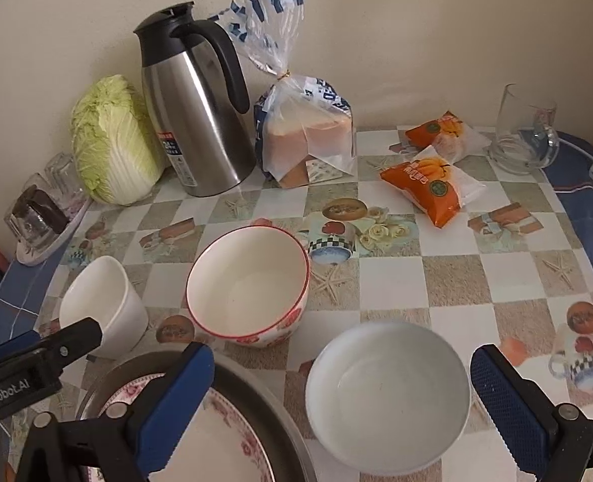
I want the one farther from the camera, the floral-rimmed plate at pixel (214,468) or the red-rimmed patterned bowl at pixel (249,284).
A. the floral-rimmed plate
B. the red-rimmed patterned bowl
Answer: B
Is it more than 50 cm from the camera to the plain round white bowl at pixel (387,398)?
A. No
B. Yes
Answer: A
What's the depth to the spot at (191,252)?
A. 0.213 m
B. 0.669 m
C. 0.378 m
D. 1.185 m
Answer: C
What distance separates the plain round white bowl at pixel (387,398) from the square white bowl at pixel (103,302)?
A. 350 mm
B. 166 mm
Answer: A
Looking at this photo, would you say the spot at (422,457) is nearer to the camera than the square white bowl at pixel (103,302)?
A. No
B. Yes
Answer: B
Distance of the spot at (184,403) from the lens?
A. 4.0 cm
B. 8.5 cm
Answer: B
